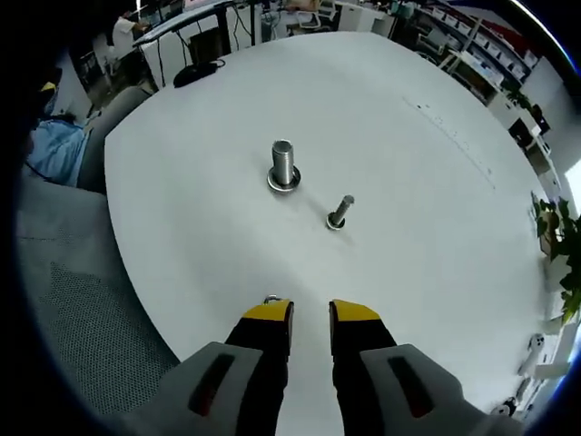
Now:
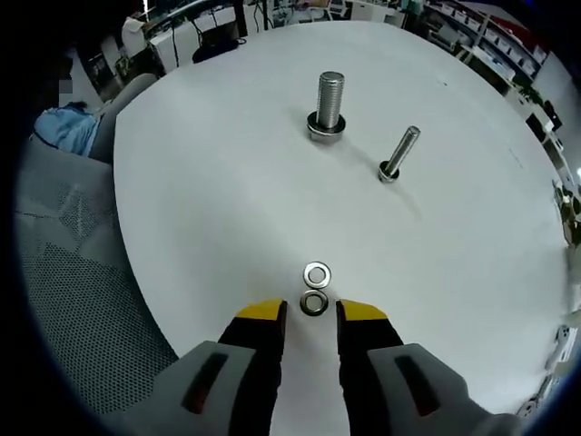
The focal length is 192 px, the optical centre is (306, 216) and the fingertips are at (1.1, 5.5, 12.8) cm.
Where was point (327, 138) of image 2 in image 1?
[283, 192]
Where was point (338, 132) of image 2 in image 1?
[292, 187]
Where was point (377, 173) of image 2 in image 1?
[325, 222]
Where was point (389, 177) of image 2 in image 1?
[336, 227]
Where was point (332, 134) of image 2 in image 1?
[287, 190]
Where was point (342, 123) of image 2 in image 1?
[297, 177]
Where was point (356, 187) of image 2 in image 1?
[306, 235]
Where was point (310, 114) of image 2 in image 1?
[270, 169]
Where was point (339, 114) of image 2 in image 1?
[293, 173]
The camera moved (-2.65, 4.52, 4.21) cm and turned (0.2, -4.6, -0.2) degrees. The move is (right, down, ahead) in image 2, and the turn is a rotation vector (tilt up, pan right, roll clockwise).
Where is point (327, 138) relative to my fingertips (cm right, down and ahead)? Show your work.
Match in image 1: (283, 192)
Lens distortion: too large to triangulate
Estimated depth ≈ 16.4 cm
Right of the camera ≈ 1.8 cm
Down from the camera ≈ -7.1 cm
From the fingertips = (right, down, depth) - fingertips = (1.8, -7.1, 16.4) - (1.1, 5.5, 12.8) = (0.7, -12.6, 3.6) cm
If I closed now, would that point be between the fingertips? no
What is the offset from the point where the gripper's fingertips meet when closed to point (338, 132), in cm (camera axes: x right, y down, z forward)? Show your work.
Match in image 1: (292, 187)
Lens distortion: too large to triangulate
Estimated depth ≈ 15.9 cm
Right of the camera ≈ 2.8 cm
Down from the camera ≈ -7.6 cm
From the fingertips = (right, down, depth) - fingertips = (2.8, -7.6, 15.9) - (1.1, 5.5, 12.8) = (1.7, -13.1, 3.1) cm
If I closed now, would that point be between the fingertips? no
